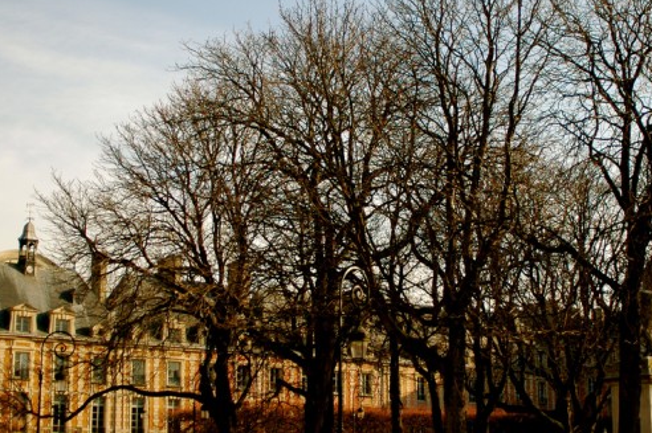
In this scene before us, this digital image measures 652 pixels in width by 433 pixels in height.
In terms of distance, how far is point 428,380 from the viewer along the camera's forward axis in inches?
1413

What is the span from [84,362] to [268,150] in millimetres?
10330

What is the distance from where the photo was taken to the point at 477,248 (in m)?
26.7

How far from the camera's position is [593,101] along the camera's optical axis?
25.2 meters

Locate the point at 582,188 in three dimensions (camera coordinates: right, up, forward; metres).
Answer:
(7.24, 0.79, 29.62)

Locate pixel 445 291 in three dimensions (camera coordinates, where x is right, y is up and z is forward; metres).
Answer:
(3.03, -1.91, 26.57)

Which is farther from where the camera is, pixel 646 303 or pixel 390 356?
pixel 390 356

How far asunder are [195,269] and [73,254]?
17.2 ft

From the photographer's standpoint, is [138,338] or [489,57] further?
[138,338]

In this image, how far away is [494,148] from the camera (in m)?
26.9

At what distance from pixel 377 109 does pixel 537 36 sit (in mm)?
4588

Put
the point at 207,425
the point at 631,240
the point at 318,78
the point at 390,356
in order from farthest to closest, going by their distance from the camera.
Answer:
1. the point at 207,425
2. the point at 390,356
3. the point at 318,78
4. the point at 631,240

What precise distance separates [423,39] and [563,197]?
567 centimetres

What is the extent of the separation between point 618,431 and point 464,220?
6.90 meters

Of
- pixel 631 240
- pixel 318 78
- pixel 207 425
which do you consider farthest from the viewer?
pixel 207 425

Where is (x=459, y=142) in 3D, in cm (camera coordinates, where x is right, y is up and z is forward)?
(362, 202, 2859)

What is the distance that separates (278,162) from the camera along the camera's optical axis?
2844 centimetres

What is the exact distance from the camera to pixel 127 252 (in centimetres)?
3510

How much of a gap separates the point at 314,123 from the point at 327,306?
5.21 m

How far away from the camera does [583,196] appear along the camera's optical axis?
3192cm

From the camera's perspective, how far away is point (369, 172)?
2858 centimetres

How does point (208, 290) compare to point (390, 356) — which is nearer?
point (208, 290)

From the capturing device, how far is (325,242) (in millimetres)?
28840
